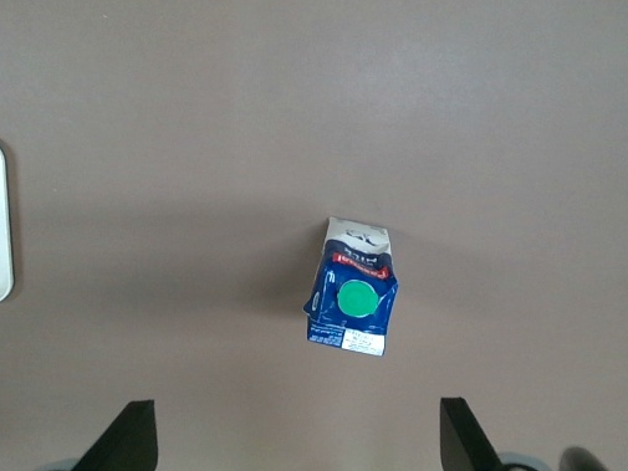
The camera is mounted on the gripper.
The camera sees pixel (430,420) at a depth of 669 millimetres.
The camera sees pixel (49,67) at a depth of 588 millimetres.
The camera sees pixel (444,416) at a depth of 142 millimetres.
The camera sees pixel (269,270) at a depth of 632 millimetres.
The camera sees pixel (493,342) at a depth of 642 millimetres.
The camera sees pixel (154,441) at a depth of 152 millimetres.
